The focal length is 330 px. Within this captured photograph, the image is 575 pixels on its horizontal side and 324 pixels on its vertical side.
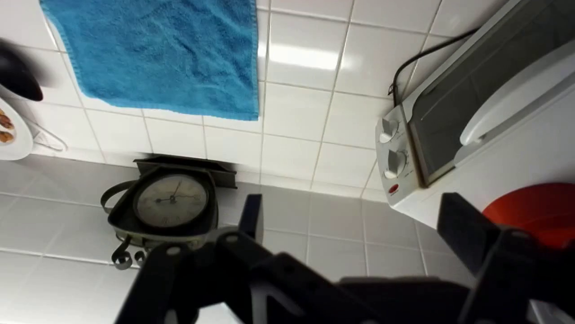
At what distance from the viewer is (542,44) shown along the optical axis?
34.7cm

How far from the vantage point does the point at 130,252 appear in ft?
1.829

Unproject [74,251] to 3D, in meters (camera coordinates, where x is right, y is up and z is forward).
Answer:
(-0.376, -0.151, 0.577)

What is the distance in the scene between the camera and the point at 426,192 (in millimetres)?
402

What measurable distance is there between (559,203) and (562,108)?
0.363 ft

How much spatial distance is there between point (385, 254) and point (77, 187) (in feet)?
2.082

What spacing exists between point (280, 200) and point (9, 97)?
1.802 feet

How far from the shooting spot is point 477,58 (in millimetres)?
425

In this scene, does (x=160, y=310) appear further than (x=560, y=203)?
No

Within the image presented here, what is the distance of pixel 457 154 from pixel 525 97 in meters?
0.088

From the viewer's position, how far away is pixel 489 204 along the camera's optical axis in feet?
1.331

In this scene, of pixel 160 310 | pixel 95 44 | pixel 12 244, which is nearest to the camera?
pixel 160 310

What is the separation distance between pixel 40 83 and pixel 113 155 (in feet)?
0.614

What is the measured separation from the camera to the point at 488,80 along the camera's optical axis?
39.3 centimetres

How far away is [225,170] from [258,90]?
0.216m

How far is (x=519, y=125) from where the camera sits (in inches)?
12.55

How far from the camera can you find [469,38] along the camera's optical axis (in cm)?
45.8

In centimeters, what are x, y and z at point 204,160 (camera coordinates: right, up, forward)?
(-18.3, 0.8, 70.6)

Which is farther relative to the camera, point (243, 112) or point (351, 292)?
point (243, 112)

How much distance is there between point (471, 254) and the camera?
13.2cm

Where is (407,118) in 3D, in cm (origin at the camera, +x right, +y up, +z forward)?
(17.6, 7.0, 49.2)

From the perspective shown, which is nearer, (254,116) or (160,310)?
(160,310)

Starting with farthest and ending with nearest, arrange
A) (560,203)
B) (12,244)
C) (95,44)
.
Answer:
(12,244)
(95,44)
(560,203)
